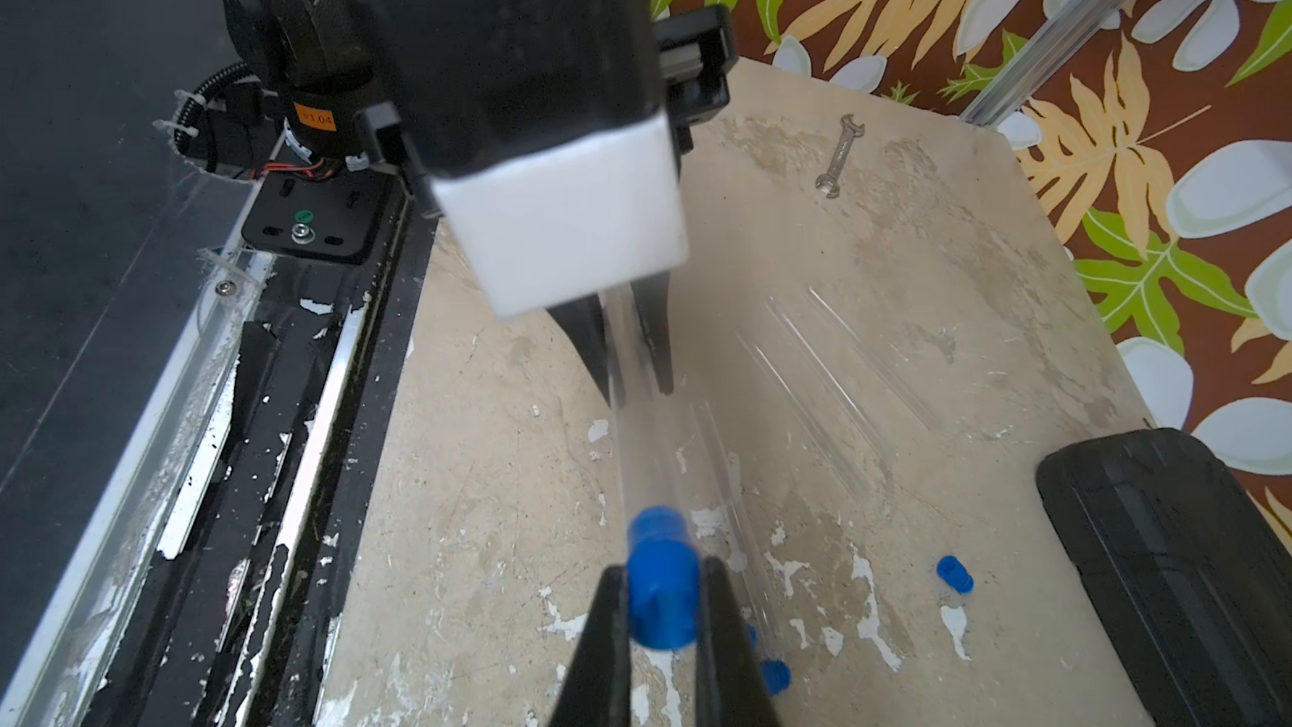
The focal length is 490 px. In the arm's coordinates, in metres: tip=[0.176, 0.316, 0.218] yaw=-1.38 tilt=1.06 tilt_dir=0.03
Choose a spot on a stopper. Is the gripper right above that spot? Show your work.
Stopper: pixel (660, 598)
Going straight down, the gripper lands at: (656, 594)
Gap right in the picture ≈ -0.003 m
Gap up in the picture ≈ -0.001 m
Picture right, in the arm's axes = (cos(yaw), sin(yaw)) = (cos(-1.38), sin(-1.38)) = (0.190, -0.982)
Picture up, in the arm's axes = (-sin(yaw), cos(yaw)) = (0.982, 0.190)
Move = gap right * picture right + gap up * picture up = -0.003 * (0.190, -0.982) + (-0.001) * (0.982, 0.190) = (-0.002, 0.003) m
Goal = tip + move = (0.176, 0.316) + (-0.002, 0.003) = (0.174, 0.319) m
Distance to move = sqrt((-0.002)^2 + 0.003^2) = 0.004 m
Lined up (within 0.02 m)? 0.004 < 0.02, so yes
